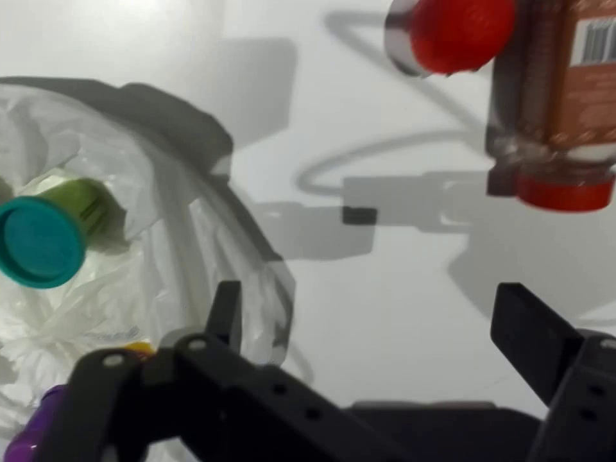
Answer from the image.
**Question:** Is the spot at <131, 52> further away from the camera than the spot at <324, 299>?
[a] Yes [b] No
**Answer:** [b] No

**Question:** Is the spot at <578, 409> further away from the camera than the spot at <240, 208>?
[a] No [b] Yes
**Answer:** [a] No

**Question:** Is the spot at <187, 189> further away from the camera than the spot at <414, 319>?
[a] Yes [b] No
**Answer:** [b] No

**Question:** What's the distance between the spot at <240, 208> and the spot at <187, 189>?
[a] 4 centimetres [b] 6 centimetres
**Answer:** [a] 4 centimetres

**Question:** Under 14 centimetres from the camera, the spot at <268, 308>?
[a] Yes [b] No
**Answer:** [b] No

